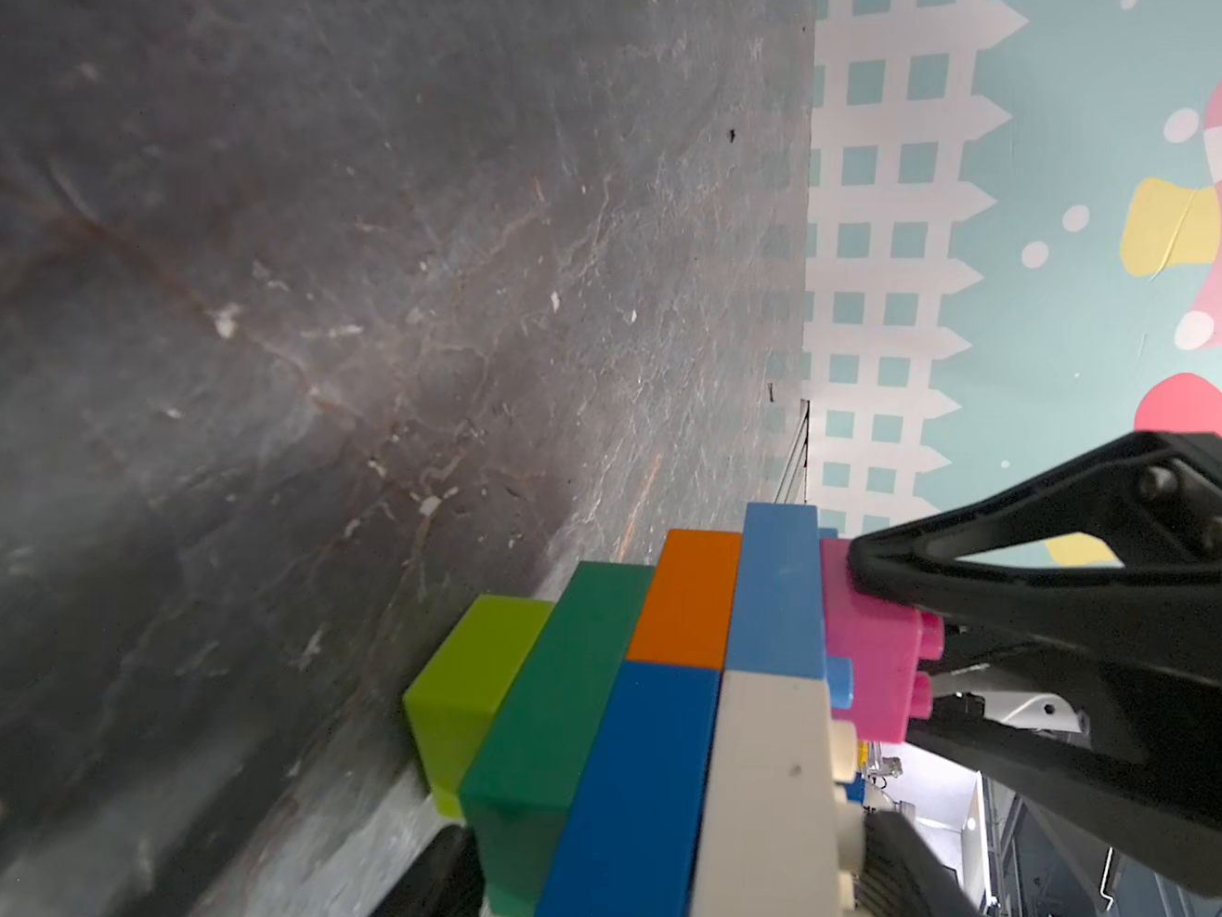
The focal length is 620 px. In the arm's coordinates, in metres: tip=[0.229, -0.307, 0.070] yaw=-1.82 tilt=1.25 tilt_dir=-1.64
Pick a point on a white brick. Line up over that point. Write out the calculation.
White brick: at (764, 835)
Spot straight below the gripper: (547, 829)
Error right in the picture ≈ -0.001 m
Error up in the picture ≈ 0.010 m
Picture right, in the arm's axes = (cos(yaw), sin(yaw)) = (cos(-1.82), sin(-1.82)) = (-0.247, -0.969)
Picture up, in the arm's axes = (-sin(yaw), cos(yaw)) = (0.969, -0.247)
Move = error right × picture right + error up × picture up = -0.001 × (-0.247, -0.969) + 0.010 × (0.969, -0.247) = (0.010, -0.002) m
New position = tip + move = (0.229, -0.307) + (0.010, -0.002) = (0.239, -0.309) m
Length of the move = √(0.010² + (-0.002)²) = 0.010 m
Already lined up (within 0.02 m)? 0.010 < 0.02, so yes
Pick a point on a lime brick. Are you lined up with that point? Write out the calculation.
Lime brick: at (469, 682)
Spot straight below the gripper: (547, 829)
Error right in the picture ≈ 0.017 m (measured parallel to the ground, though from here the point appears left of the landing spot)
Error up in the picture ≈ 0.011 m
Picture right, in the arm's axes = (cos(yaw), sin(yaw)) = (cos(-1.82), sin(-1.82)) = (-0.247, -0.969)
Picture up, in the arm's axes = (-sin(yaw), cos(yaw)) = (0.969, -0.247)
Move = error right × picture right + error up × picture up = 0.017 × (-0.247, -0.969) + 0.011 × (0.969, -0.247) = (0.006, -0.019) m
New position = tip + move = (0.229, -0.307) + (0.006, -0.019) = (0.235, -0.326) m
Length of the move = √(0.006² + (-0.019)²) = 0.01992 m
Lined up (within 0.02 m)? 0.01992 < 0.02, so yes
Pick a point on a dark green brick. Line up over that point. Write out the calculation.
Dark green brick: at (552, 700)
Spot straight below the gripper: (547, 829)
Error right in the picture ≈ 0.016 m
Error up in the picture ≈ 0.011 m
Picture right, in the arm's axes = (cos(yaw), sin(yaw)) = (cos(-1.82), sin(-1.82)) = (-0.247, -0.969)
Picture up, in the arm's axes = (-sin(yaw), cos(yaw)) = (0.969, -0.247)
Move = error right × picture right + error up × picture up = 0.016 × (-0.247, -0.969) + 0.011 × (0.969, -0.247) = (0.007, -0.018) m
New position = tip + move = (0.229, -0.307) + (0.007, -0.018) = (0.236, -0.325) m
Length of the move = √(0.007² + (-0.018)²) = 0.019 m
Already lined up (within 0.02 m)? 0.019 < 0.02, so yes
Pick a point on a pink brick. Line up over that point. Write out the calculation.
Pink brick: at (874, 653)
Spot straight below the gripper: (547, 829)
Error right in the picture ≈ 0.064 m
Error up in the picture ≈ 0.005 m
Picture right, in the arm's axes = (cos(yaw), sin(yaw)) = (cos(-1.82), sin(-1.82)) = (-0.247, -0.969)
Picture up, in the arm's axes = (-sin(yaw), cos(yaw)) = (0.969, -0.247)
Move = error right × picture right + error up × picture up = 0.064 × (-0.247, -0.969) + 0.005 × (0.969, -0.247) = (-0.011, -0.063) m
New position = tip + move = (0.229, -0.307) + (-0.011, -0.063) = (0.218, -0.370) m
Length of the move = √((-0.011)² + (-0.063)²) = 0.064 m
Already lined up (within 0.02 m)? 0.064 ≥ 0.02, so no
